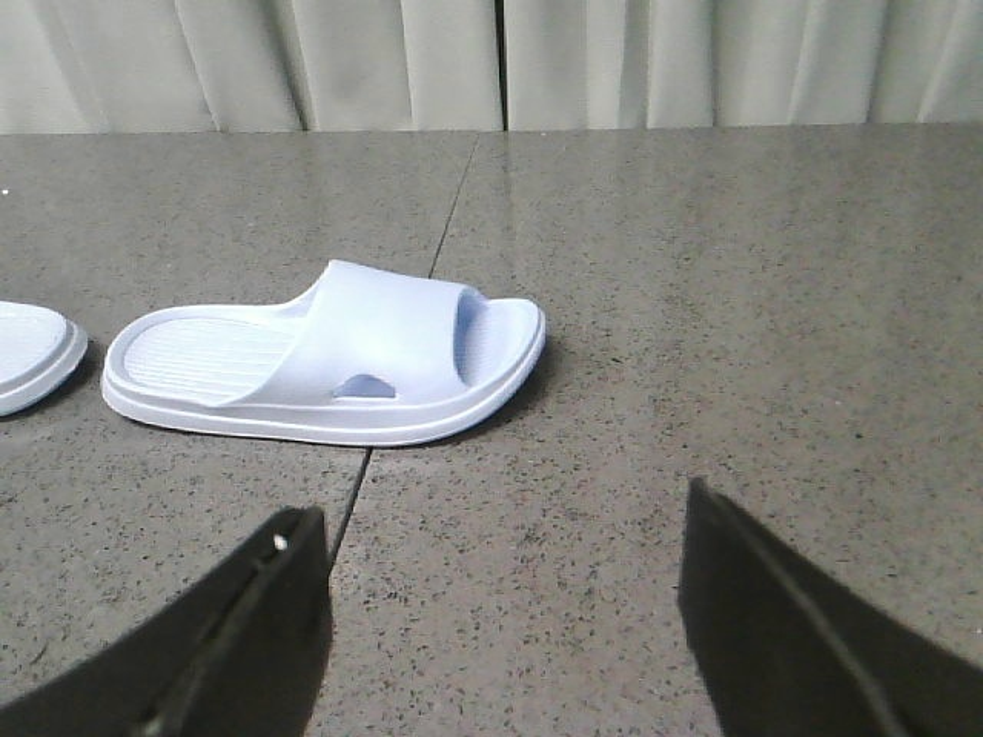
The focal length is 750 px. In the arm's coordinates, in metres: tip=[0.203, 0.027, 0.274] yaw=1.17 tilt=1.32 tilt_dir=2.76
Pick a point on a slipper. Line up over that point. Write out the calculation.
Slipper: at (380, 356)
Spot straight below the gripper: below the image
Gap right in the image ≈ -0.069 m
Gap up in the image ≈ 0.227 m
Image right, in the arm's axes = (cos(yaw), sin(yaw)) = (cos(1.17), sin(1.17)) = (0.390, 0.921)
Image up, in the arm's axes = (-sin(yaw), cos(yaw)) = (-0.921, 0.390)
Move = gap right × image right + gap up × image up = -0.069 × (0.390, 0.921) + 0.227 × (-0.921, 0.390) = (-0.236, 0.025) m
New position = tip + move = (0.203, 0.027) + (-0.236, 0.025) = (-0.033, 0.052) m
Length of the move = √((-0.236)² + 0.025²) = 0.237 m
Lined up before moving (within 0.02 m)? 0.237 ≥ 0.02, so no
